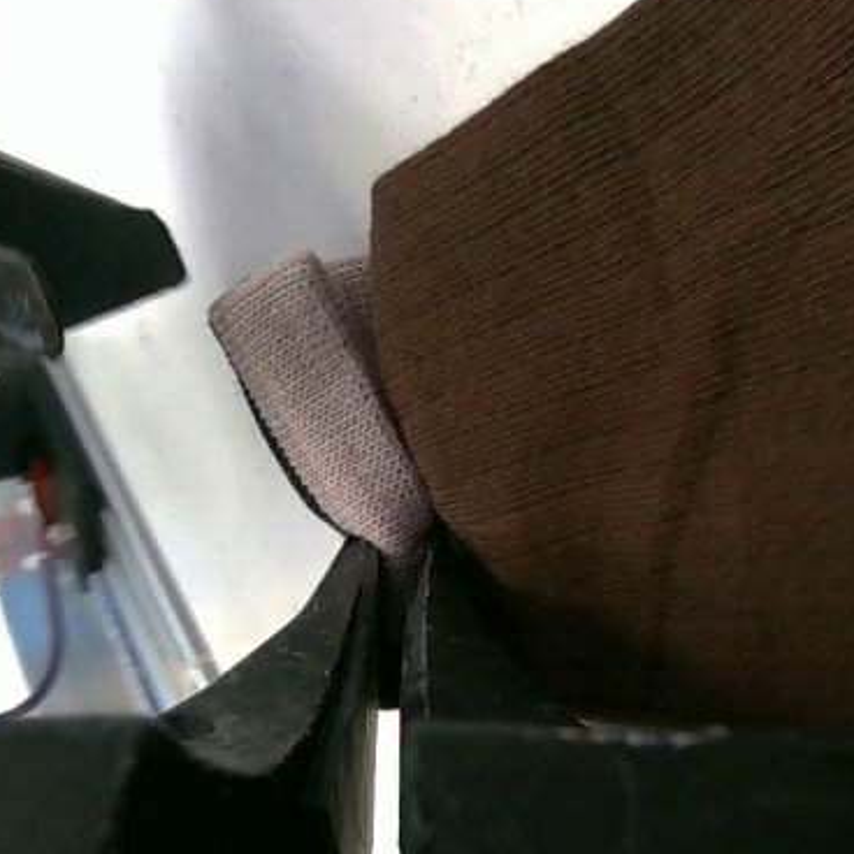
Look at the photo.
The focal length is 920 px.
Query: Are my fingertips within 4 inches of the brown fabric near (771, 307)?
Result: yes
